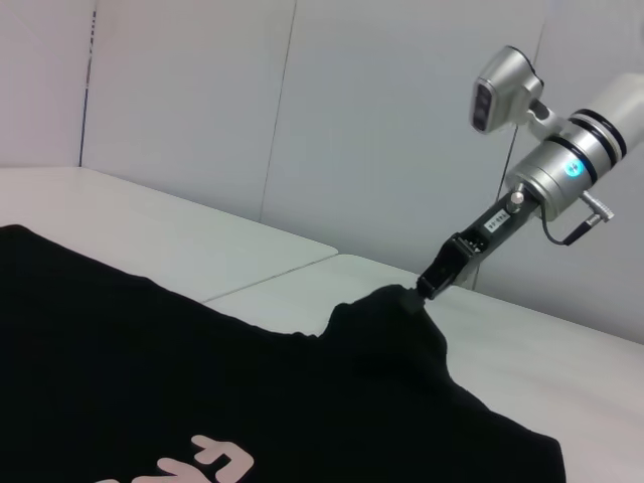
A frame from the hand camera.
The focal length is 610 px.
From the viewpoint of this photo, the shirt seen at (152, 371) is 0.478 m away.
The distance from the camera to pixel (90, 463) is 0.364 m.
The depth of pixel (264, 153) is 1.010 m.
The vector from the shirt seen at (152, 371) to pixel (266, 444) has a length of 0.118 m.
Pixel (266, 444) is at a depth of 0.414 m.
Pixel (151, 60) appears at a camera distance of 1.063 m.
